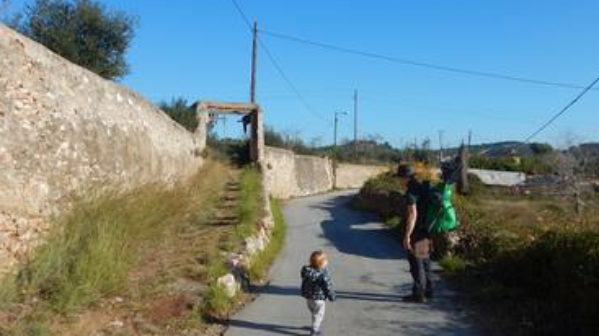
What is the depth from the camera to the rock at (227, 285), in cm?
857.4
